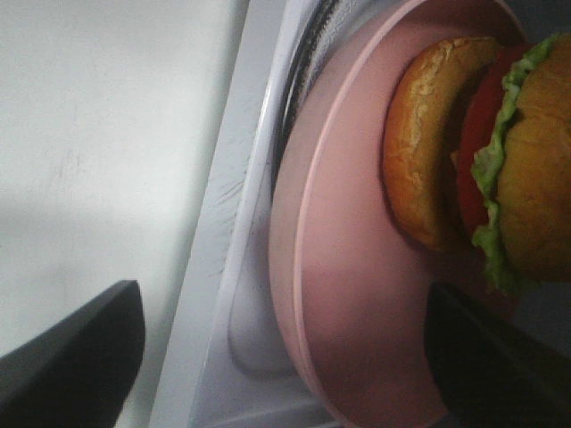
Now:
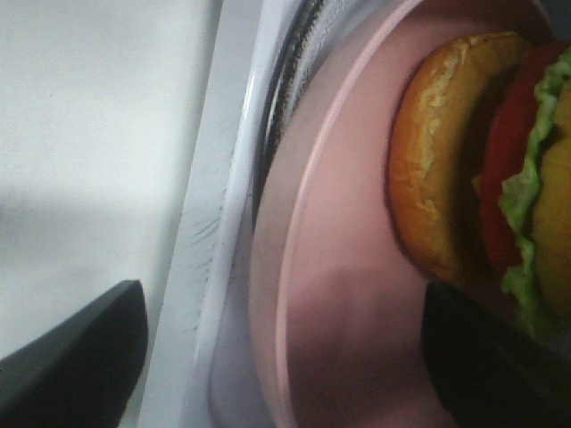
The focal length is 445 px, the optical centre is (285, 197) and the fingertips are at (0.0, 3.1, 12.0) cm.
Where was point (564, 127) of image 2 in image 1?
[524, 110]
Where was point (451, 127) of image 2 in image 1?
[436, 113]
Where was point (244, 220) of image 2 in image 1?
[264, 184]
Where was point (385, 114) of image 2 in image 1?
[382, 101]
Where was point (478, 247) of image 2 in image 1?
[455, 215]
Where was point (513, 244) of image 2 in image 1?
[481, 205]
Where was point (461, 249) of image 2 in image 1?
[441, 216]
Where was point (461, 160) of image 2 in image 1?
[443, 141]
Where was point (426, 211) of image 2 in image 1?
[413, 182]
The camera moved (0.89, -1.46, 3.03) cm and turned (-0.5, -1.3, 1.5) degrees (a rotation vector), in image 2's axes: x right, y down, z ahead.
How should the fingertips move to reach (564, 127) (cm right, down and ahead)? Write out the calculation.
In image 1: (524, 110)
Lens distortion: small
Corrected for the turn = (524, 110) rotated by (0.5, 1.3, -1.5) degrees = (535, 98)
Disparity in x = 535 - 564 = -29 px
Pixels from centre = 535 - 285 = 250 px
Depth = (focal length * move right - pixels from centre * move ahead) / disparity = (445 * 0.89 - 250 * 3.03) / (-29) = (396.05 - 757.5) / (-29) = -361.45 / (-29) = 12.5 cm
Right of the camera: about 7.7 cm
Down from the camera: about -1.9 cm
Offset = (right, down, depth) - fingertips = (7.7, -1.9, 12.5) - (0.0, 3.1, 12.0) = (7.7, -5.0, 0.5) cm
Between the fingers? no
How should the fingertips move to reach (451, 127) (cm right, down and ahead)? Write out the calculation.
In image 1: (436, 113)
Lens distortion: small
Corrected for the turn = (436, 113) rotated by (0.5, 1.3, -1.5) degrees = (445, 104)
Disparity in y = 104 - 127 = -23 px
Pixels from centre = 104 - 197 = -93 px
Depth = (focal length * move down - pixels from centre * move ahead) / disparity = (445 * (-1.46) - (-93) * 3.03) / (-23) = (-649.7 - (-281.79)) / (-23) = -367.91 / (-23) = 16.0 cm
Right of the camera = (x - centre x) * depth / focal length = (451 - 285) * 16.0 / 445 = 6.0 cm
Down from the camera = (y - centre y) * depth / focal length = (127 - 197) * 16.0 / 445 = -2.5 cm
Offset = (right, down, depth) - fingertips = (6.0, -2.5, 16.0) - (0.0, 3.1, 12.0) = (6.0, -5.6, 4.0) cm
Between the fingers? no
